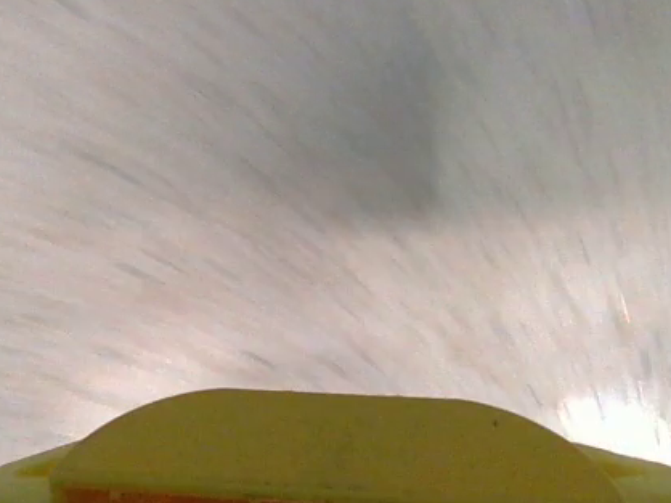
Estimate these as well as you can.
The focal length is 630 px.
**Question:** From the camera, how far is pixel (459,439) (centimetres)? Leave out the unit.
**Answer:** 7.4

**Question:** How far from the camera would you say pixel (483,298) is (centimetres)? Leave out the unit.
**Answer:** 15.3

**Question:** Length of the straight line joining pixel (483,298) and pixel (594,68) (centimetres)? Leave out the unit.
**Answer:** 5.8

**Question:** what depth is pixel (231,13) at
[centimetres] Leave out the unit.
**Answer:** 14.3

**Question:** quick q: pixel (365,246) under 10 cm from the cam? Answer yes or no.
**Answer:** No.

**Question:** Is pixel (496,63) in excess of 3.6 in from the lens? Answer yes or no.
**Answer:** Yes.

